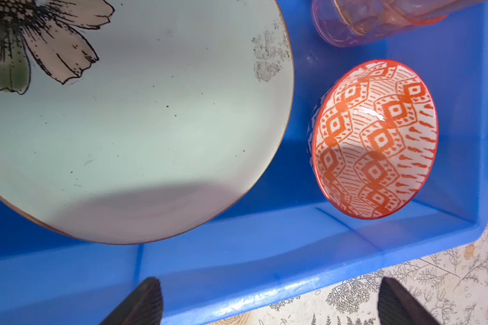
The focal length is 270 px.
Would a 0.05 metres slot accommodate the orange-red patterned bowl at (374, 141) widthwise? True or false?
False

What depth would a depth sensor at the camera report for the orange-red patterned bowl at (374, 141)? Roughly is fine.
0.27 metres

